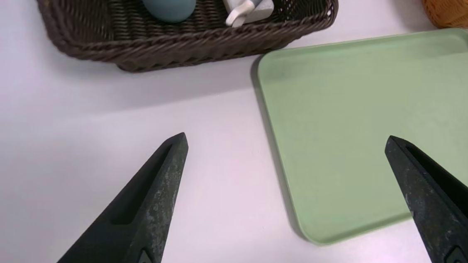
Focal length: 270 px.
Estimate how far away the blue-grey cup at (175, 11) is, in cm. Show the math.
True size: about 5.5 cm
Opposite edges: (148, 11), (193, 11)
Size in pixels = 193 - 148 = 45 px
Distance from the camera = focal length * true size / size in pixels = 270 * 5.5 / 45 = 33.0 cm
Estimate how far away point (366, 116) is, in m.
0.389
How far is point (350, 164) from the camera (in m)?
0.366
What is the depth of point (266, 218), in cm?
33.1
